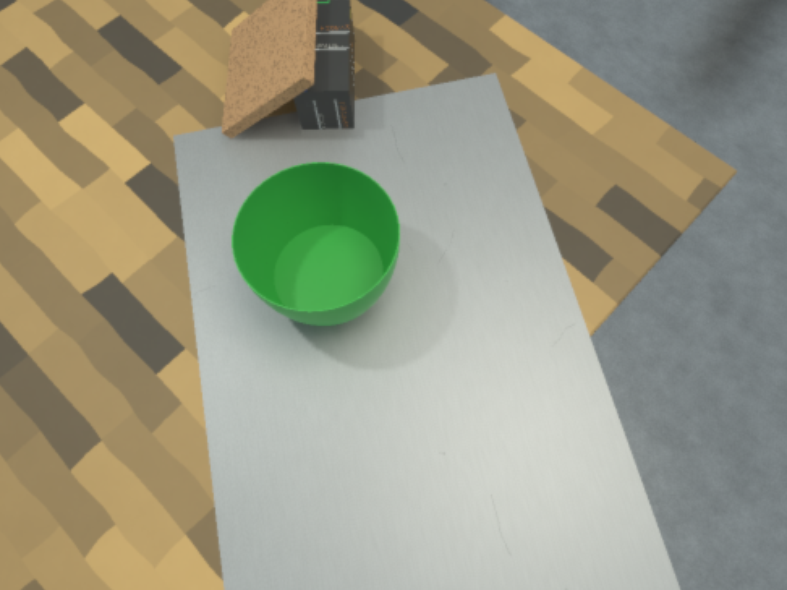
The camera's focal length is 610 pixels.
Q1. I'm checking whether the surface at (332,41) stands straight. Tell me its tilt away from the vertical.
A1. roughly 90 deg

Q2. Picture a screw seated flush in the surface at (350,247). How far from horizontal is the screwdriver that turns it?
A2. roughly 90 deg

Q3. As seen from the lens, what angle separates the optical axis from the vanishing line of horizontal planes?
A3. roughly 67 deg

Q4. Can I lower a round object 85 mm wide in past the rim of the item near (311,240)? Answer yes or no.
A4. yes

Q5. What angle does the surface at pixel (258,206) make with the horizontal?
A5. roughly 84 deg

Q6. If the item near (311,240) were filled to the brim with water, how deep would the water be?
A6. roughly 74 mm

